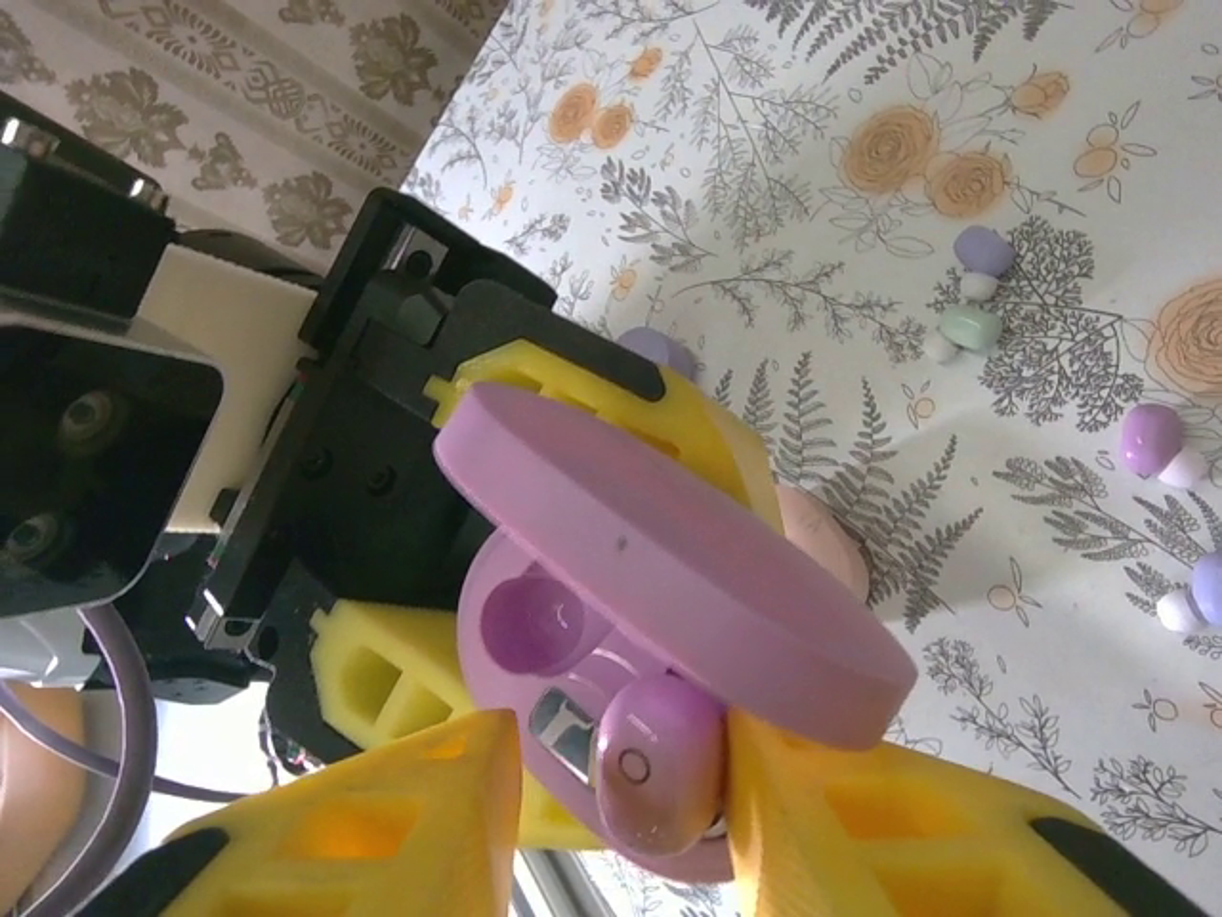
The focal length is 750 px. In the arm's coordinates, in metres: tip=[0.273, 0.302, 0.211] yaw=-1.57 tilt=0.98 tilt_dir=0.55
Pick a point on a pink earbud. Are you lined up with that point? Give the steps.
Pink earbud: at (659, 755)
Spot straight below the gripper: (626, 742)
Offset right in the image ≈ 0.007 m
Offset up in the image ≈ -0.001 m
Image right, in the arm's axes = (cos(yaw), sin(yaw)) = (cos(-1.57), sin(-1.57)) = (0.001, -1.000)
Image up, in the arm's axes = (-sin(yaw), cos(yaw)) = (1.000, 0.001)
Move = offset right · image right + offset up · image up = 0.007 · (0.001, -1.000) + (-0.001) · (1.000, 0.001) = (-0.001, -0.007) m
New position = tip + move = (0.273, 0.302) + (-0.001, -0.007) = (0.272, 0.295) m
Distance to move = √((-0.001)² + (-0.007)²) = 0.007 m
Lined up (within 0.02 m)? 0.007 < 0.02, so yes
